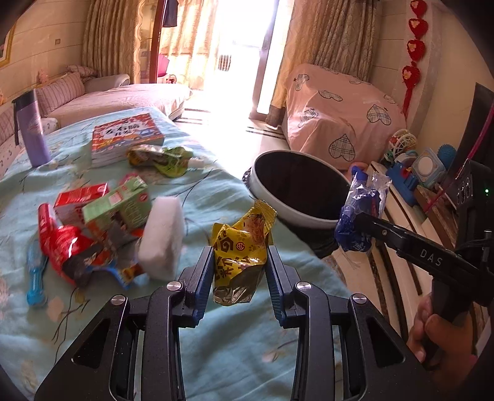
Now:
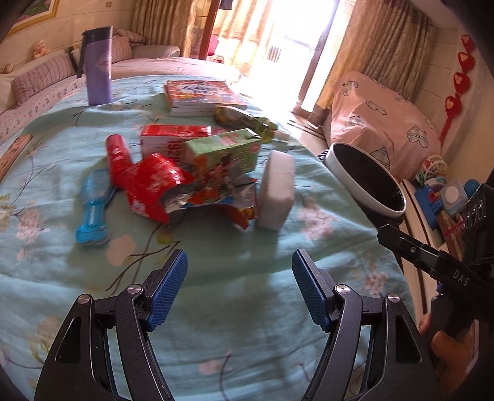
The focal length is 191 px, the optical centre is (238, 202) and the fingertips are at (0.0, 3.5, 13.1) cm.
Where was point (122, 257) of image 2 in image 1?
[56, 314]
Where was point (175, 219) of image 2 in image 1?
[84, 281]
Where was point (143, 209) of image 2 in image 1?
[61, 276]
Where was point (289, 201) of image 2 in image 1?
[159, 258]
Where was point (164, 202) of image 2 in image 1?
[74, 269]
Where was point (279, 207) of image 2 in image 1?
[152, 265]
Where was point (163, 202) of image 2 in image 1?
[72, 270]
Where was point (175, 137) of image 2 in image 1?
[77, 203]
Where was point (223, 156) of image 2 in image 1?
[112, 216]
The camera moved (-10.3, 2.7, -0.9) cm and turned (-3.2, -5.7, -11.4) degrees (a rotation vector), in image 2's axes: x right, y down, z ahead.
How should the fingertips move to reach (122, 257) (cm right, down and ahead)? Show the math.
Same point in image 1: (56, 314)
Lens distortion: too large to triangulate
Estimated depth ≈ 13.7 cm
Right of the camera ≈ -9.9 cm
Down from the camera ≈ 4.7 cm
From the fingertips = (right, down, depth) - fingertips = (-9.9, 4.7, 13.7) - (0.0, 3.5, 13.1) = (-9.9, 1.2, 0.6) cm
Would closing now pinch that exact spot? no
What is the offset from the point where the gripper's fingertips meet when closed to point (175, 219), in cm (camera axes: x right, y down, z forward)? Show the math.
Same point in image 1: (84, 281)
Lens distortion: too large to triangulate
Estimated depth ≈ 16.7 cm
Right of the camera ≈ -5.7 cm
Down from the camera ≈ 1.5 cm
From the fingertips = (right, down, depth) - fingertips = (-5.7, 1.5, 16.7) - (0.0, 3.5, 13.1) = (-5.7, -2.0, 3.6) cm
Would closing now pinch that exact spot? no
